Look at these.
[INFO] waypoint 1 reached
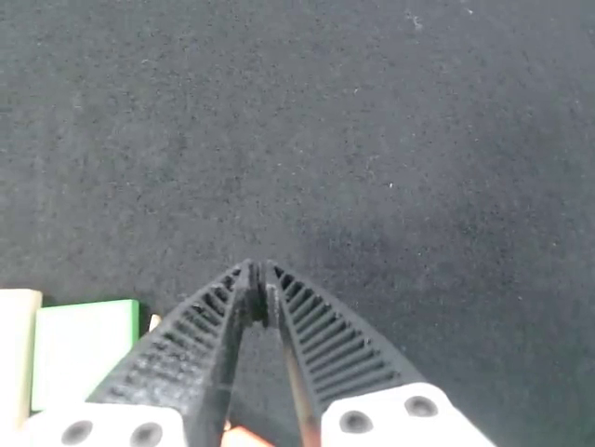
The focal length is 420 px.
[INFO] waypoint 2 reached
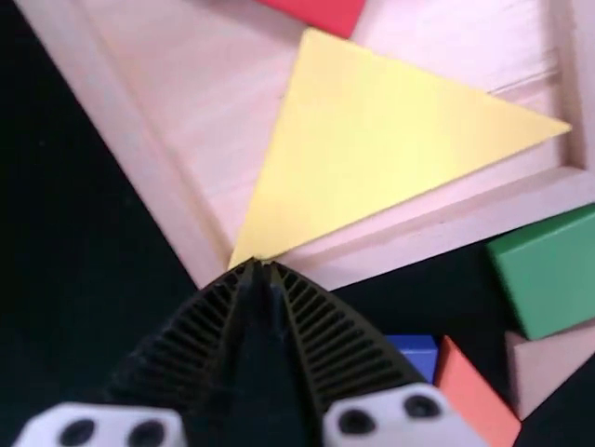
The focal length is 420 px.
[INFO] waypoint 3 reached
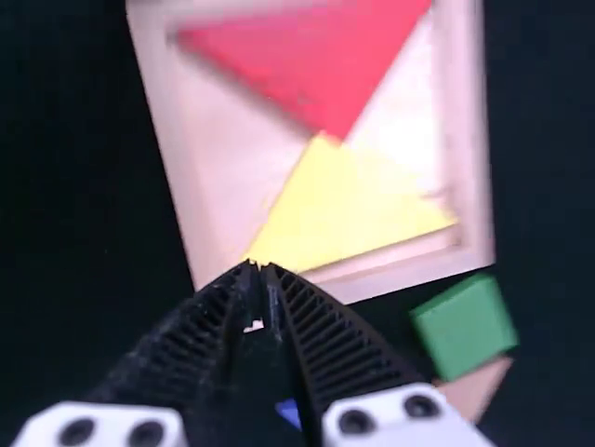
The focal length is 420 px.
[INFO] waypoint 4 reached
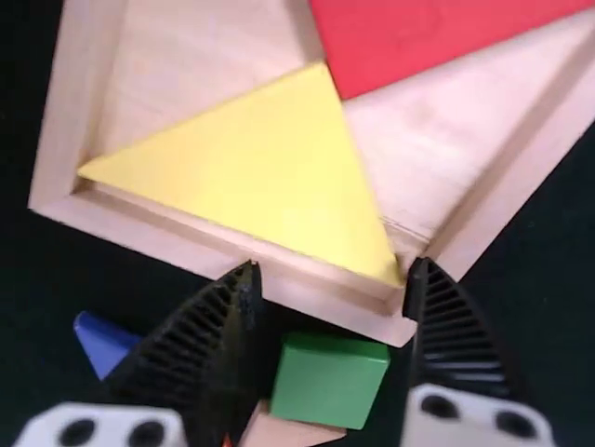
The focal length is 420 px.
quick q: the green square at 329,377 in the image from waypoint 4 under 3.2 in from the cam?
Nope
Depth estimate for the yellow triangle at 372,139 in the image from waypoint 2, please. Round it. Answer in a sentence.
It's about 5 in away.
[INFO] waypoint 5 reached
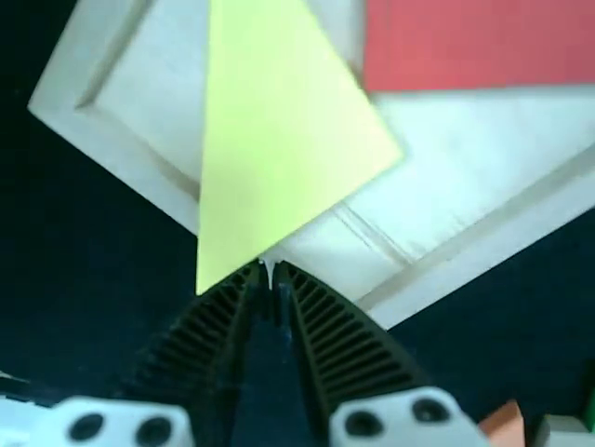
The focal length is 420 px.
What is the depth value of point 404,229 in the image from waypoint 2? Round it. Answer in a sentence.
Point 404,229 in the image from waypoint 2 sits about 5 in away.
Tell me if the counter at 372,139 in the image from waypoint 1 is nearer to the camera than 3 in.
Nope
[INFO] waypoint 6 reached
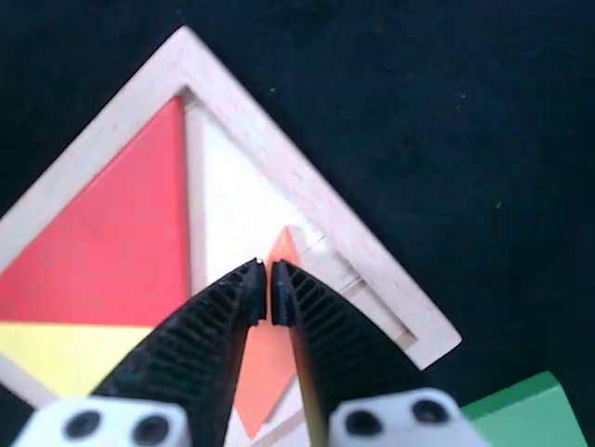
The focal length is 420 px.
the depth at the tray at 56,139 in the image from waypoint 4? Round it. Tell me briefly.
Approximately 5 in.
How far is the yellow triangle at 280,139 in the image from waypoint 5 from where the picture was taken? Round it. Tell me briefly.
Depth: 4 in.
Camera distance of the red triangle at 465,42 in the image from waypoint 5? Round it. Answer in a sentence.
I'd say 4 in.
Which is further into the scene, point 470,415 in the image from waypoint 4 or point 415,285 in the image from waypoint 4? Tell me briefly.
Looks like point 415,285 in the image from waypoint 4.
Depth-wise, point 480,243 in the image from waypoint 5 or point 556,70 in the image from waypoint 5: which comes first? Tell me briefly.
Point 556,70 in the image from waypoint 5, I think.
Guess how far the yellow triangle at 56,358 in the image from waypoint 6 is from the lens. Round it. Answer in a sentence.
I'd say 5 in.
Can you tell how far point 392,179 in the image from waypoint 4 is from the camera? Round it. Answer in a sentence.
Point 392,179 in the image from waypoint 4 sits about 5 in away.
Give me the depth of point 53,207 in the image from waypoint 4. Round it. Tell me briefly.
Depth: 5 in.
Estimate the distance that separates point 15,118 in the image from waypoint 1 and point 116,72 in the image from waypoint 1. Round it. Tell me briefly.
About 2 in apart.
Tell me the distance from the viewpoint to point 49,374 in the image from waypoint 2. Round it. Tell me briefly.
6 in.
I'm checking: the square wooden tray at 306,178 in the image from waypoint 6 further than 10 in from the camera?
Nope
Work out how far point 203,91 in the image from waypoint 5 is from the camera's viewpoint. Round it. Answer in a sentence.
I'd say 4 in.
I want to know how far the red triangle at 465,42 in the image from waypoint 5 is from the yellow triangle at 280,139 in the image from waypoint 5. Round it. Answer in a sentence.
That's roughly 2 in.
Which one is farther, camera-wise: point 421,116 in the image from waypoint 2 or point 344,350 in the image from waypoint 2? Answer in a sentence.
Point 421,116 in the image from waypoint 2, it's more distant.
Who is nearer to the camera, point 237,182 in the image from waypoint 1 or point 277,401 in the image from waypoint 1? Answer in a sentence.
Point 277,401 in the image from waypoint 1 is nearer.
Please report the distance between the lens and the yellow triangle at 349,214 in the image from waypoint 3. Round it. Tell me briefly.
Maybe 7 in.
